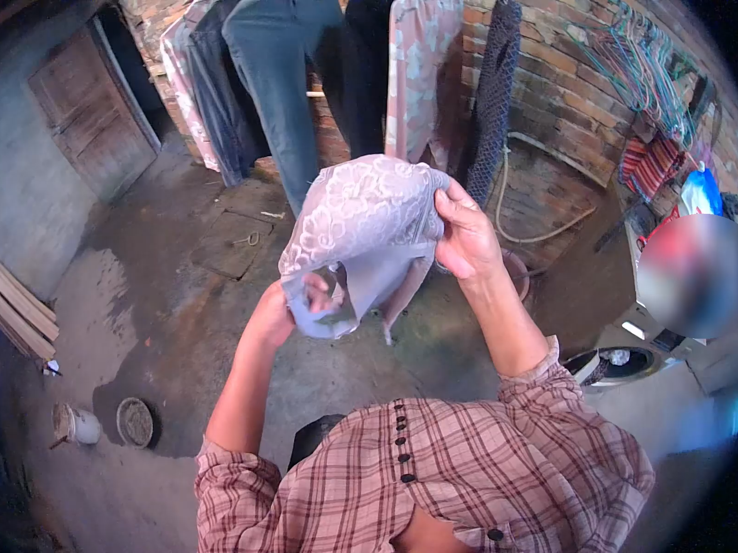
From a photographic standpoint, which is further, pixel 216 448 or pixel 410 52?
pixel 410 52

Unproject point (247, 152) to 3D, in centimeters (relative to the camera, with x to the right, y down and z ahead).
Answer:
(-48.1, -49.9, 99.2)

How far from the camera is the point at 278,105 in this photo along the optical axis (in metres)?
0.732

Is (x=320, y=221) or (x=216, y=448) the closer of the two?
(x=320, y=221)

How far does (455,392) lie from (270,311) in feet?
4.957

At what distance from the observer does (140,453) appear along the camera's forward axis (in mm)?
1047

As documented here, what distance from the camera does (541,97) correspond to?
75.3 centimetres

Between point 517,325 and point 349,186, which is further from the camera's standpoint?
point 517,325

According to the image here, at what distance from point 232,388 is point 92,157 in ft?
10.623

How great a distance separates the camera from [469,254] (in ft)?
1.017

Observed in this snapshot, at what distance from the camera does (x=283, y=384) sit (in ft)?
4.731

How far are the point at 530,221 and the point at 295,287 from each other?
136.7 centimetres

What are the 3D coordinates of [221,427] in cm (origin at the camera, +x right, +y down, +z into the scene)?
(-19.7, 21.3, 31.3)

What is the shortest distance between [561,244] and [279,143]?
4.535ft

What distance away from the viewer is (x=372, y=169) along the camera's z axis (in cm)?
25.7

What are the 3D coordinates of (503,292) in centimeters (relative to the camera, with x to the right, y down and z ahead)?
(16.6, 2.1, 32.2)

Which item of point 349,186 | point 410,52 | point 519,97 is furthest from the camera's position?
point 519,97

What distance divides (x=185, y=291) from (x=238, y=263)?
1.503ft

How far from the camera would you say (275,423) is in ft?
4.363

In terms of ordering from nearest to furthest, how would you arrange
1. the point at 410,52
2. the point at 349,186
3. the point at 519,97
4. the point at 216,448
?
the point at 349,186, the point at 216,448, the point at 410,52, the point at 519,97

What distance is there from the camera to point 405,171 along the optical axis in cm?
25.8

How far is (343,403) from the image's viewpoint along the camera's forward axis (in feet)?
4.487

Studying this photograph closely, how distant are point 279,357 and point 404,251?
4.393ft
